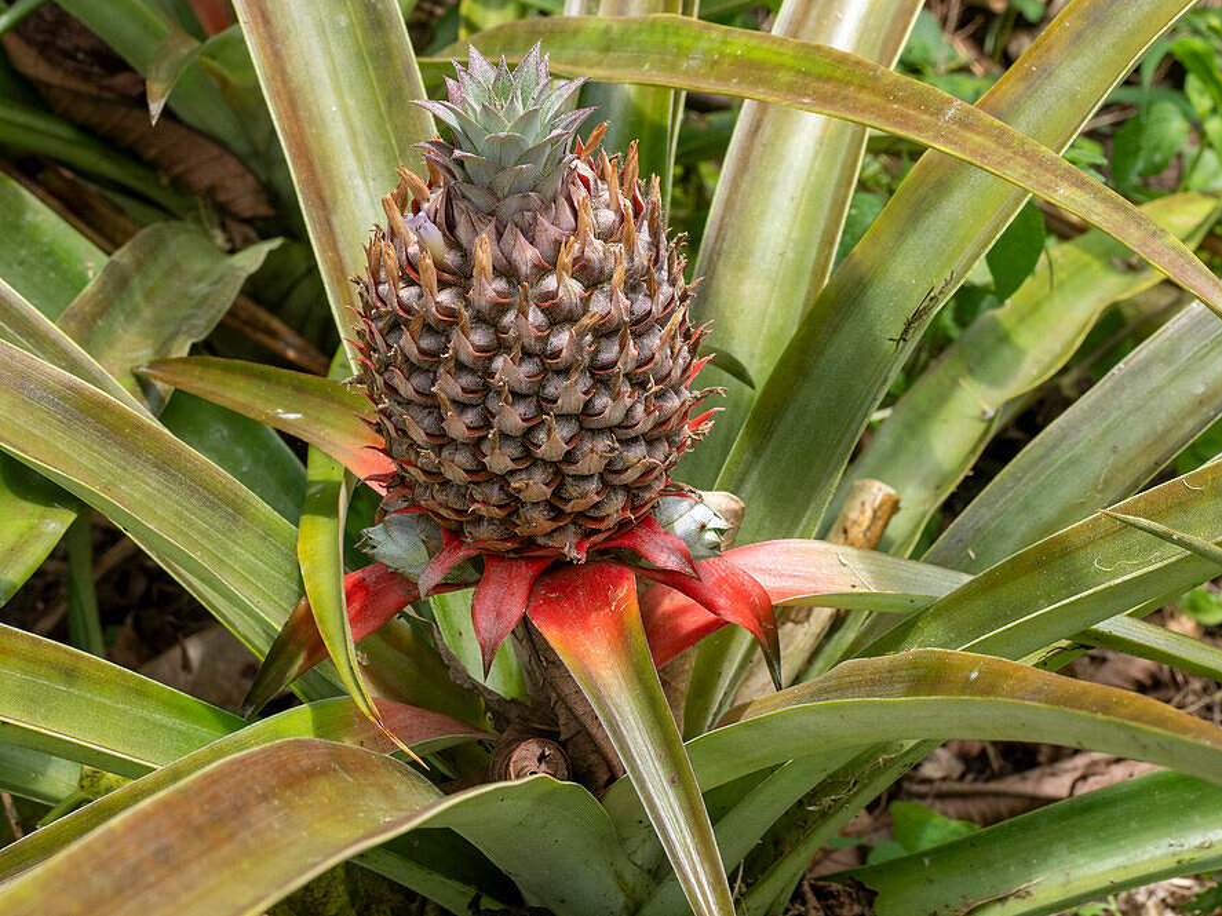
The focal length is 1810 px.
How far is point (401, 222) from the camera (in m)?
0.58
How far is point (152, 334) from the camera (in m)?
0.83
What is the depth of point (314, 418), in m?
0.69
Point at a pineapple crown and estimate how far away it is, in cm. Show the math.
Position in the image: (509, 126)
Opposite edges: (418, 101), (572, 143)
Span in the image = √((572 − 418)² + (143 − 101)²) = 160 px
Actual span ≈ 5.1 cm
Depth = focal length × actual span ÷ span in the image = 1810 × 5.1 ÷ 160 = 57.7 cm
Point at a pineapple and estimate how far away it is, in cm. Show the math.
Position in the image: (526, 325)
Opposite edges: (503, 66), (544, 553)
Span in the image = √((544 − 503)² + (553 − 66)²) = 489 px
Actual span ≈ 15.8 cm
Depth = focal length × actual span ÷ span in the image = 1810 × 15.8 ÷ 489 = 58.5 cm
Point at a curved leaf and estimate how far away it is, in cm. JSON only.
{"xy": [865, 108], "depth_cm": 65.2}
